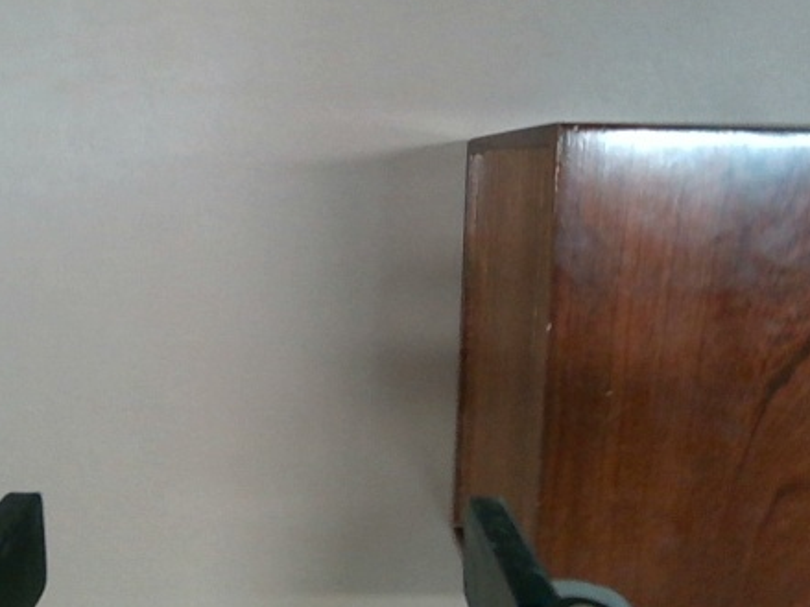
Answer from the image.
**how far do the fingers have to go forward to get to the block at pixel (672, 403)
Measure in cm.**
24.2 centimetres ahead.

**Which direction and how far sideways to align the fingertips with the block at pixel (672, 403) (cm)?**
22.5 centimetres to the right to line up with the block at pixel (672, 403).

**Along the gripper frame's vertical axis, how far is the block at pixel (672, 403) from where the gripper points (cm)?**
The up/down offset of the block at pixel (672, 403) from the tool axis, in the gripper's own frame, is 3.9 centimetres down.

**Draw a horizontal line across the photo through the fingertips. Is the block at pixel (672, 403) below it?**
No.

